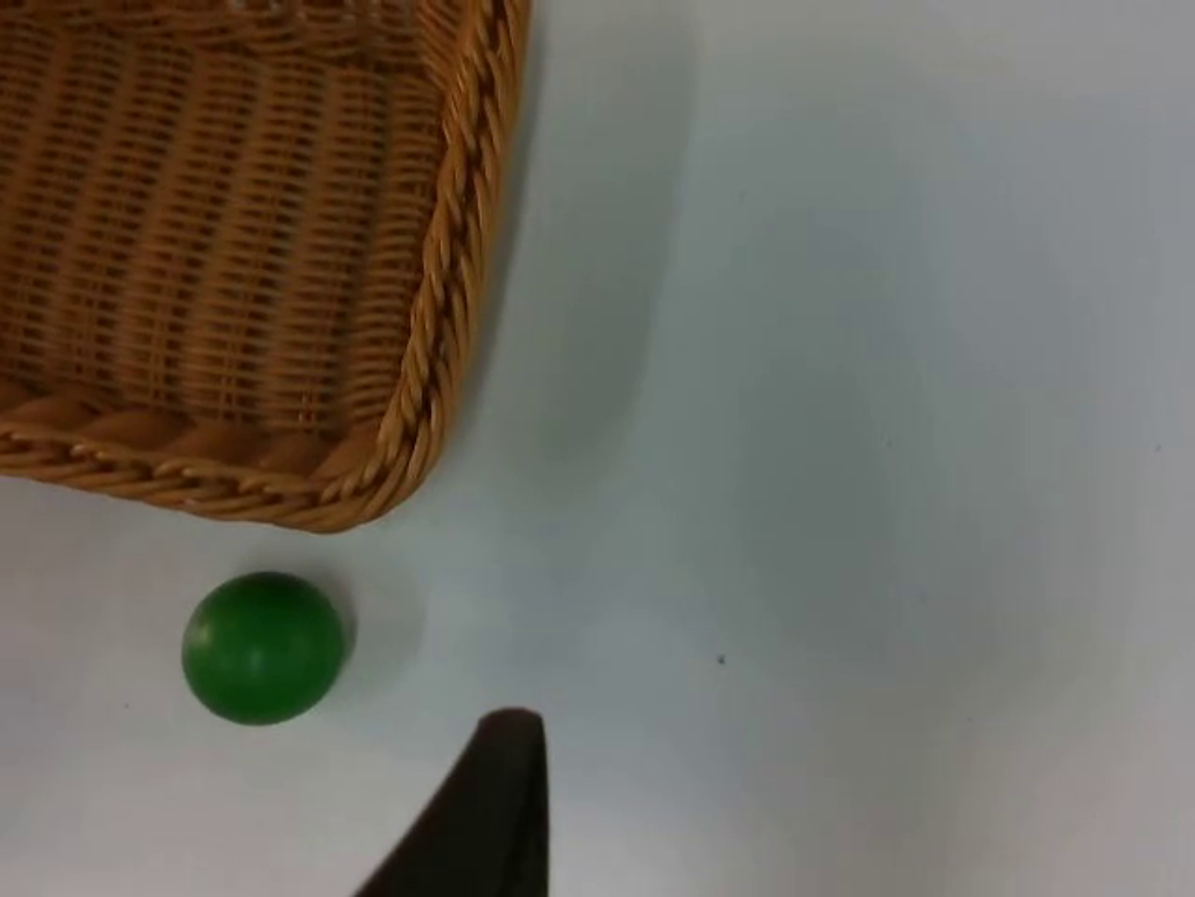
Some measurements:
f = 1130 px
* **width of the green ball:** 4.5 centimeters
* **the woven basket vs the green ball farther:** the woven basket
